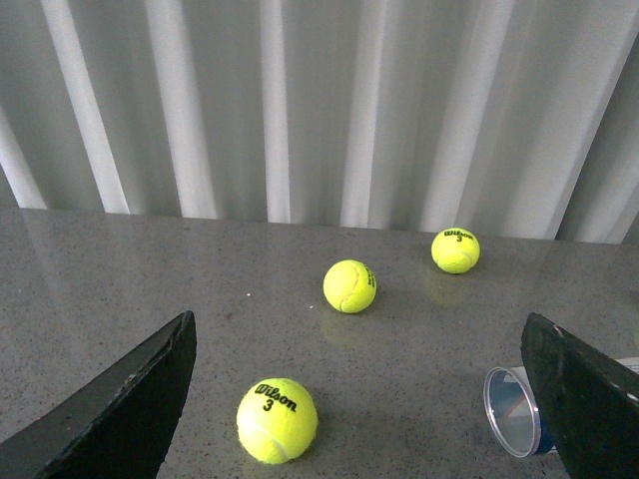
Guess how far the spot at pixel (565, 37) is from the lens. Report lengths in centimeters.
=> 54.7 cm or so.
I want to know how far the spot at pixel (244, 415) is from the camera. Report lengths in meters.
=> The depth is 0.320 m.
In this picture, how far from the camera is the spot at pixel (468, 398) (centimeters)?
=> Close to 40.5 cm.
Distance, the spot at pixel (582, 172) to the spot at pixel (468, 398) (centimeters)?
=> It's about 47.3 cm.
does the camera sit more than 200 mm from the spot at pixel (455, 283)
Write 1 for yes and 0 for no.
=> 1
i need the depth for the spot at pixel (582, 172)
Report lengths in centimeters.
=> Maybe 65.8 cm.
